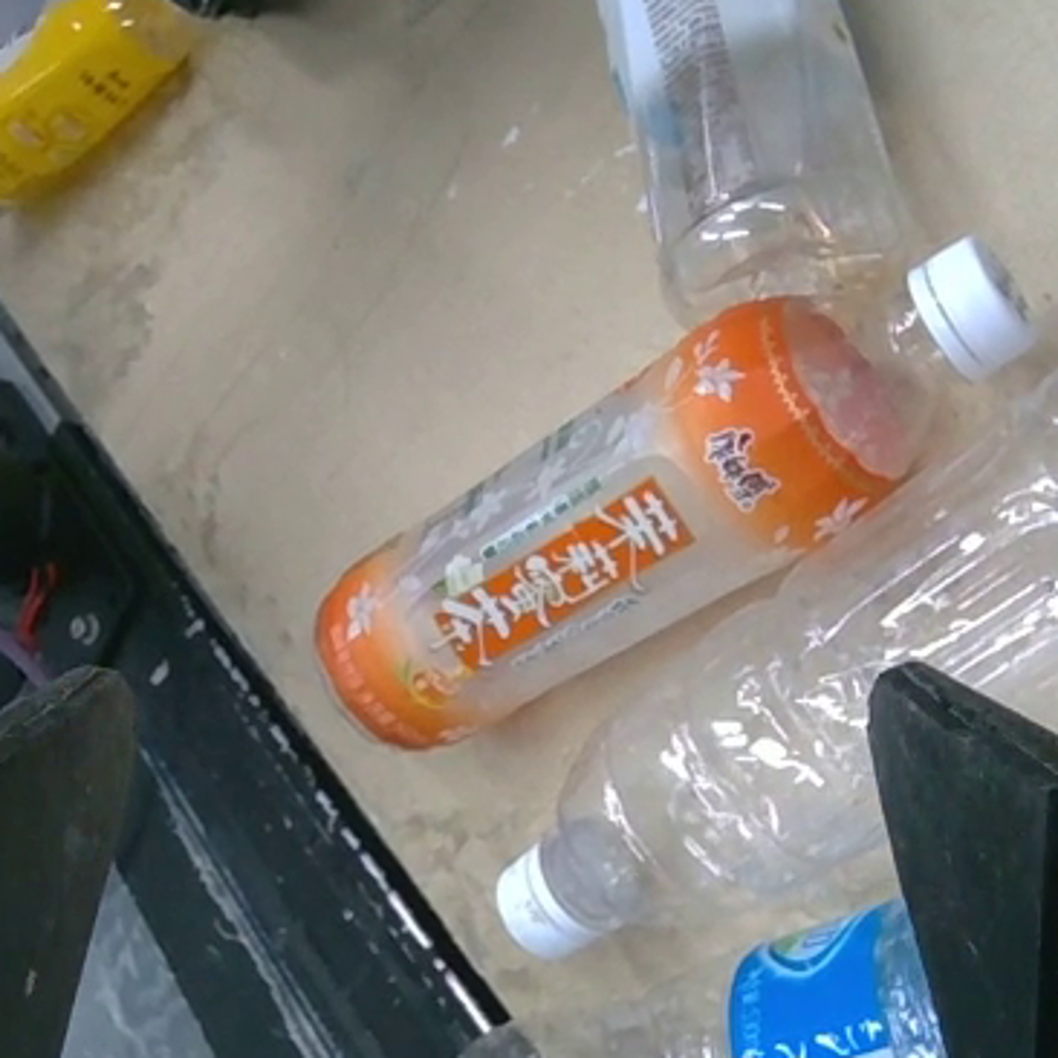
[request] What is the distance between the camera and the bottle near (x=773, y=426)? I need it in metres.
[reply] 0.290 metres
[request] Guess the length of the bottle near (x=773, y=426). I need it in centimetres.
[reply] 21.4 centimetres
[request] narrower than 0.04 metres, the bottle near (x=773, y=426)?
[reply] nope
